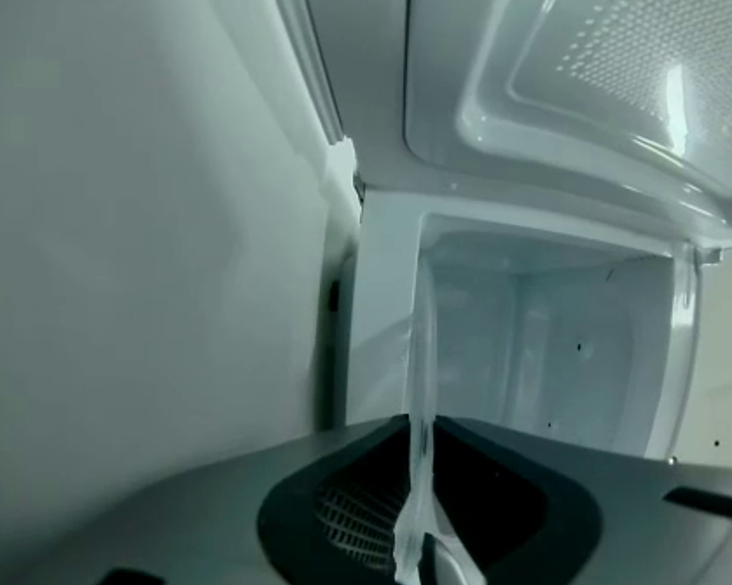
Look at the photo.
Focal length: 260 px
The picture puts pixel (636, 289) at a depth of thirteen centimetres.
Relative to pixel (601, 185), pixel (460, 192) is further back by four centimetres.
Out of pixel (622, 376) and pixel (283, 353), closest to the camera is pixel (283, 353).
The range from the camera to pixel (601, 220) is ten centimetres.
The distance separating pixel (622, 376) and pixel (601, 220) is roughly fourteen centimetres.
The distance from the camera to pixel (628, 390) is thirteen centimetres.
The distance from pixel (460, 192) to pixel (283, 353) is ten centimetres.
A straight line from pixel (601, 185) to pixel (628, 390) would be seventeen centimetres long.
